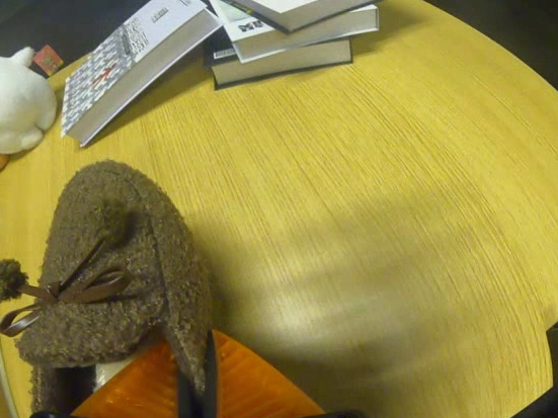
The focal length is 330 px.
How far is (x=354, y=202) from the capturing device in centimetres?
27.0

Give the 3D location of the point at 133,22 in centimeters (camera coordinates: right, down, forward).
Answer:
(-18.6, -30.6, 36.5)

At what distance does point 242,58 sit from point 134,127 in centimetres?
16.0

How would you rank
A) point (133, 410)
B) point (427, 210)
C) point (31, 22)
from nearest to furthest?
point (133, 410), point (427, 210), point (31, 22)

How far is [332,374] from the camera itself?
21.0 centimetres

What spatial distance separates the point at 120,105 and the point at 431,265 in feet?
1.22

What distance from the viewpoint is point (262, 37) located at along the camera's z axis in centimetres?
29.8

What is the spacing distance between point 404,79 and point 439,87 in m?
0.04

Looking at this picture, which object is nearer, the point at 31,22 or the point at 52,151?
the point at 52,151

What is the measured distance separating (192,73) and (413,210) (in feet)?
1.04

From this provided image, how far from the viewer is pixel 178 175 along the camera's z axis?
316mm

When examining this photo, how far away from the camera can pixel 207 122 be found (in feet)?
1.11

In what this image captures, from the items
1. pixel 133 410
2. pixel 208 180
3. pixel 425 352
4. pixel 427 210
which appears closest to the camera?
pixel 133 410

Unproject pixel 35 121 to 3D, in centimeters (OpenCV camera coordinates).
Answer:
(-35.2, -15.4, 38.0)

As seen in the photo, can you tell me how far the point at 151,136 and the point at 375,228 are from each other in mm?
262

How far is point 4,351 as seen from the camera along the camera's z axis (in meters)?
0.25

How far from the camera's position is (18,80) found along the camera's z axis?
33.4 centimetres

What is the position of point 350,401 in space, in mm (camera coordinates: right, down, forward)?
(61, 154, 197)

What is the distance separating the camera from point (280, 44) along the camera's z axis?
1.015 ft

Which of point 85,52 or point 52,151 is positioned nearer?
point 52,151

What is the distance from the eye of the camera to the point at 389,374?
0.20 meters

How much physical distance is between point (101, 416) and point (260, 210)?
22.8 cm

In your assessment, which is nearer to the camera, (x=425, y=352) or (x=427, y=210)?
(x=425, y=352)
